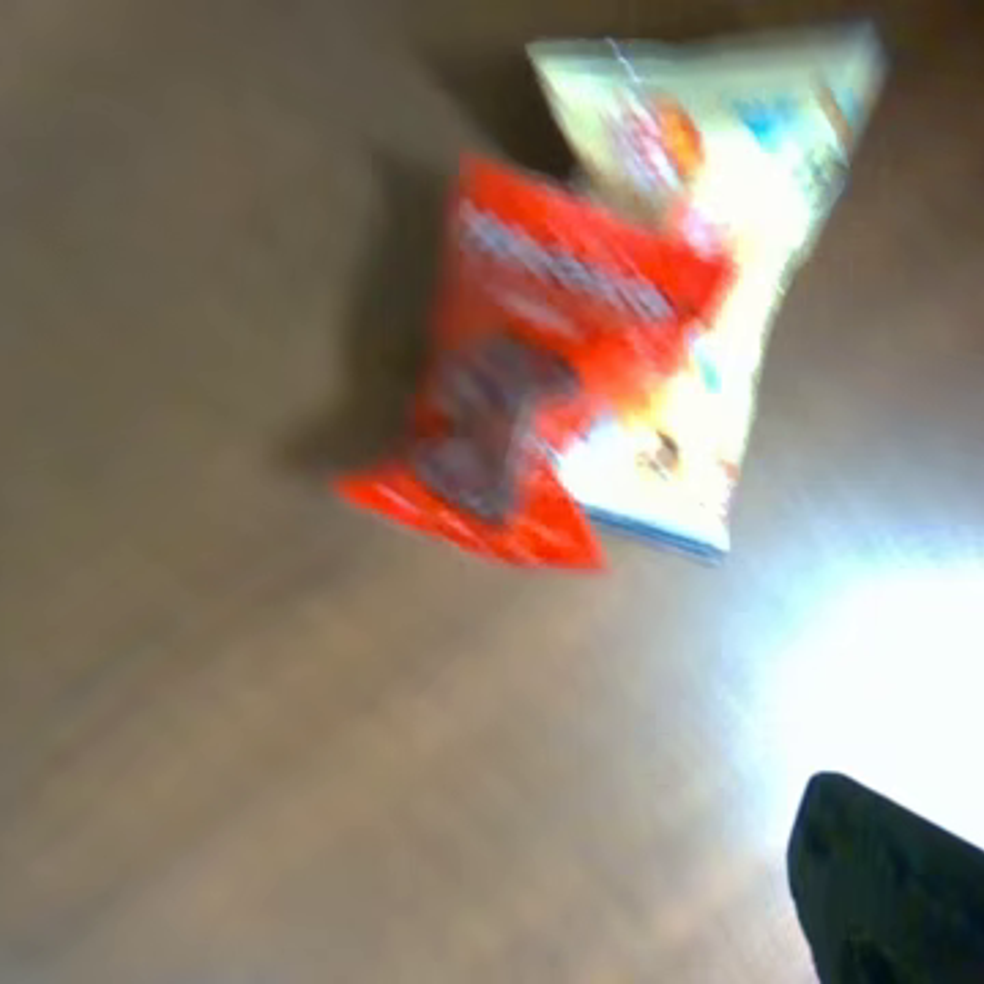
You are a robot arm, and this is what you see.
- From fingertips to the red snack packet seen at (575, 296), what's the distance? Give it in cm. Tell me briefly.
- My estimate: 28.2 cm.
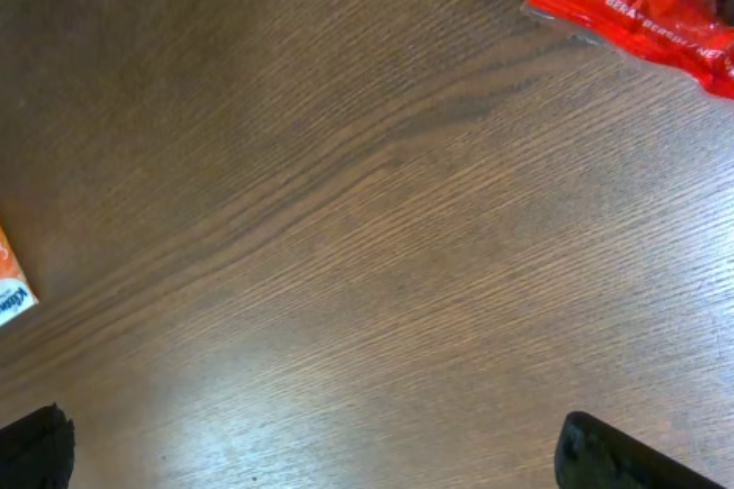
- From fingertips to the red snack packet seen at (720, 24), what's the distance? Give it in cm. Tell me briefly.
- My estimate: 14.6 cm.
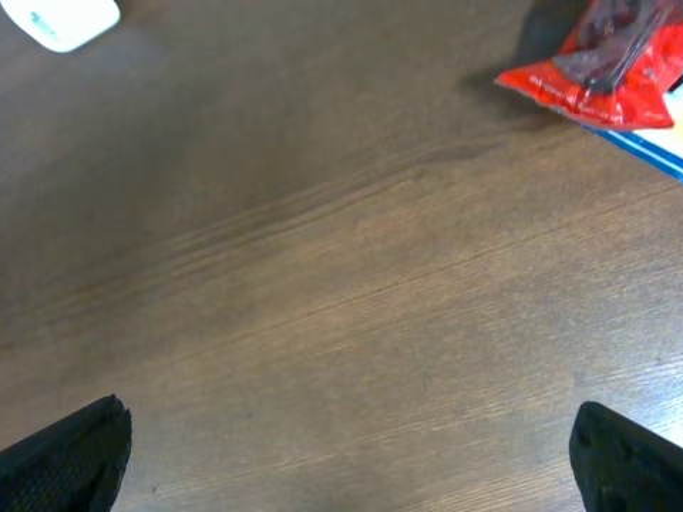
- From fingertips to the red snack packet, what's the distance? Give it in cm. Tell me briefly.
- My estimate: 27.6 cm.
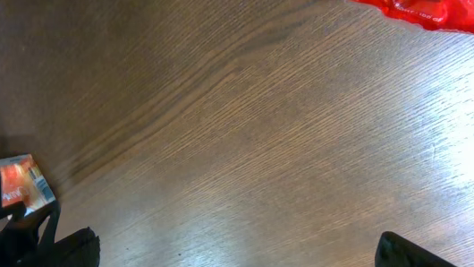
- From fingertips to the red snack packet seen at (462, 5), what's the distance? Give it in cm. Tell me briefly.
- My estimate: 15.2 cm.
